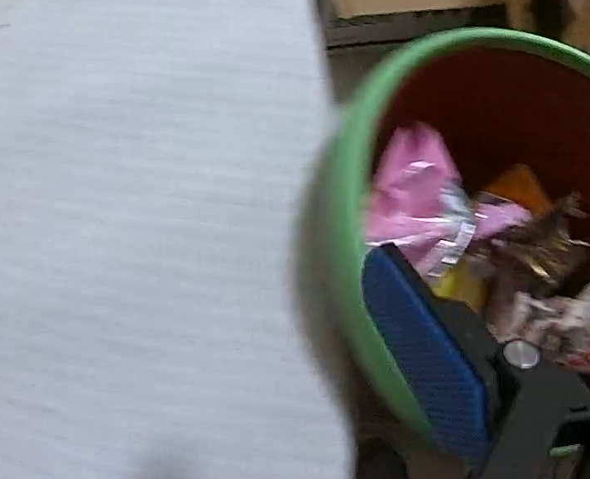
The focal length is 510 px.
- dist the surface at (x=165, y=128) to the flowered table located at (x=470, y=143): not found
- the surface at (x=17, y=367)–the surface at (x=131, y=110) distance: 152 millimeters
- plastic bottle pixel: can't see any plastic bottle
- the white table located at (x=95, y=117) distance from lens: 260 millimeters
